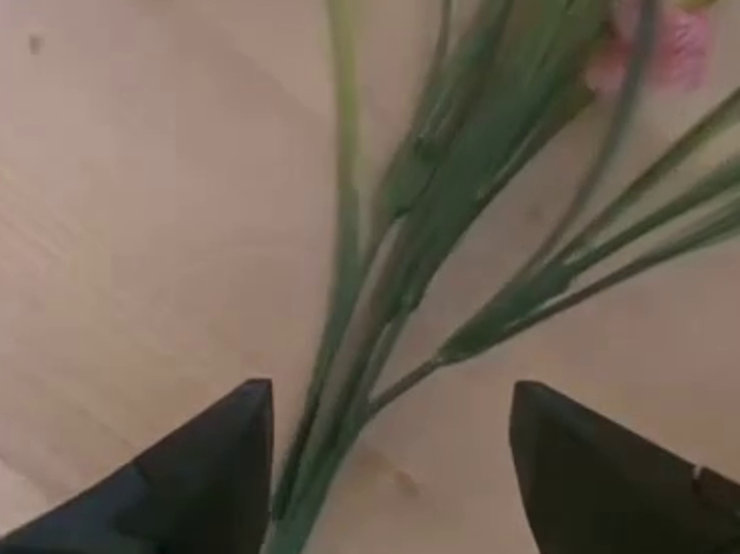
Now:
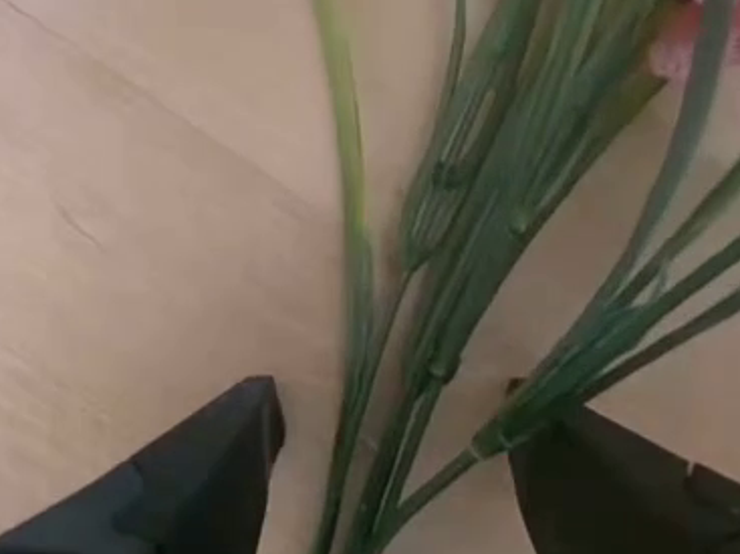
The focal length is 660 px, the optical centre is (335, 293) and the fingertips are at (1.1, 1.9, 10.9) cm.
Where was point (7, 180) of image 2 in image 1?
[66, 63]
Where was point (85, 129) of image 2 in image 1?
[133, 34]
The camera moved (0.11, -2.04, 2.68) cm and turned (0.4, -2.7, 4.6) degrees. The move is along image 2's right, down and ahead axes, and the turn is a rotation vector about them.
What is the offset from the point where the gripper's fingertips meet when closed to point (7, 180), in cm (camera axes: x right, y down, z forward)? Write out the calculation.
In image 1: (66, 63)
Lens distortion: small
With the camera's turn undone = (66, 63) rotated by (-0.4, 2.7, -4.6) degrees = (85, 93)
Disparity in y = 93 - 180 = -87 px
Pixels from centre = 93 - 293 = -200 px
Depth = (focal length × move down - pixels from centre × move ahead) / disparity = (660 × (-2.04) - (-200) × 2.68) / (-87) = (-1346.4 - (-536)) / (-87) = -810.4 / (-87) = 9.3 cm
Right of the camera = (x - centre x) × depth / focal length = (7 - 335) × 9.3 / 660 = -4.6 cm
Down from the camera = (y - centre y) × depth / focal length = (180 - 293) × 9.3 / 660 = -1.6 cm
From the fingertips = (right, down, depth) - fingertips = (-4.6, -1.6, 9.3) - (1.1, 1.9, 10.9) = (-5.7, -3.5, -1.6) cm
Between the fingers? no
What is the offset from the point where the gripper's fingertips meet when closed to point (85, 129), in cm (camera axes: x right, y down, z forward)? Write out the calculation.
In image 1: (133, 34)
Lens distortion: small
With the camera's turn undone = (133, 34) rotated by (-0.4, 2.7, -4.6) degrees = (148, 58)
Disparity in y = 58 - 129 = -71 px
Pixels from centre = 58 - 293 = -235 px
Depth = (focal length × move down - pixels from centre × move ahead) / disparity = (660 × (-2.04) - (-235) × 2.68) / (-71) = (-1346.4 - (-629.8)) / (-71) = -716.6 / (-71) = 10.1 cm
Right of the camera = (x - centre x) × depth / focal length = (85 - 335) × 10.1 / 660 = -3.8 cm
Down from the camera = (y - centre y) × depth / focal length = (129 - 293) × 10.1 / 660 = -2.5 cm
From the fingertips = (right, down, depth) - fingertips = (-3.8, -2.5, 10.1) - (1.1, 1.9, 10.9) = (-4.9, -4.4, -0.8) cm
Between the fingers? no
